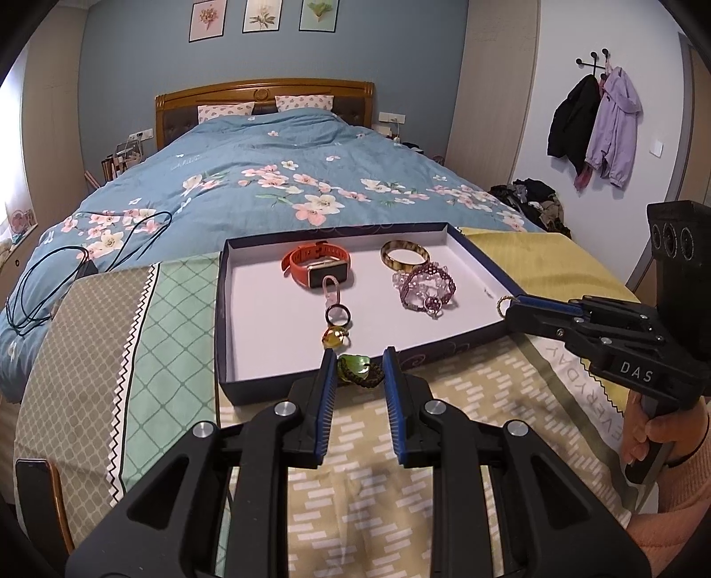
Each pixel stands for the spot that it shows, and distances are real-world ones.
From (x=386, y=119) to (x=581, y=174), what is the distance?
166.1 centimetres

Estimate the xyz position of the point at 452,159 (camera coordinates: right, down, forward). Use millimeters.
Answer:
(921, -1241, 2374)

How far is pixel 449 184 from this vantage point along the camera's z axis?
3.172ft

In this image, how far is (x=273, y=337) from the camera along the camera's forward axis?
0.22 meters

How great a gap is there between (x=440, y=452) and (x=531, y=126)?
217.7cm

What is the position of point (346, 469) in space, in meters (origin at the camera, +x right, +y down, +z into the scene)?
(-0.008, 0.114, 0.143)

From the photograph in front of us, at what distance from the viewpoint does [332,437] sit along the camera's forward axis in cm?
16.0

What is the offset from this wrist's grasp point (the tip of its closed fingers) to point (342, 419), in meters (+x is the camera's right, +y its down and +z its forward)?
(-0.011, 0.056, 0.041)

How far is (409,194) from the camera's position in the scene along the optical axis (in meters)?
0.81

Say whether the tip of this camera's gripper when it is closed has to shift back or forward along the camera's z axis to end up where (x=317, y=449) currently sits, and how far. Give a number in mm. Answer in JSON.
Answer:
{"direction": "back", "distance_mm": 62}

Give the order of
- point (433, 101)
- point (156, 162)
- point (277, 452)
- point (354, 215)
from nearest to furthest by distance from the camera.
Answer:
point (277, 452), point (354, 215), point (156, 162), point (433, 101)

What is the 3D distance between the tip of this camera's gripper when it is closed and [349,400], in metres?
0.07

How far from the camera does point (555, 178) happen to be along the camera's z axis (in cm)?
136.0

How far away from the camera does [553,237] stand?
18.84 inches

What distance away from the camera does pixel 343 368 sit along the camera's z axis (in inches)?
4.74

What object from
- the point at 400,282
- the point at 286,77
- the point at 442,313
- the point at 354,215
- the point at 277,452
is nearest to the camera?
the point at 277,452

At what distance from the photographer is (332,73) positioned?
1.71 metres

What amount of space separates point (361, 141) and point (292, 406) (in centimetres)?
163.7

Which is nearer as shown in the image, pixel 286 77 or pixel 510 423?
pixel 510 423

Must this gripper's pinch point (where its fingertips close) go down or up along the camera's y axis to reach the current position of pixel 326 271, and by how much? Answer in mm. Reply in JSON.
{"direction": "up", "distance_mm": 49}

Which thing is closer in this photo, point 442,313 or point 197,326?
point 197,326

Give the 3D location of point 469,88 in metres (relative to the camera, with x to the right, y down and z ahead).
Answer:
(1.010, -1.805, 1.860)

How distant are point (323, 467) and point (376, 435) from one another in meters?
0.04

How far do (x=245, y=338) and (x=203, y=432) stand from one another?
0.523 feet

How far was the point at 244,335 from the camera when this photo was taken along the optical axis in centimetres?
21.6

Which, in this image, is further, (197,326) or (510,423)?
(197,326)

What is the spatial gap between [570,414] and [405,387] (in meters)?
0.21
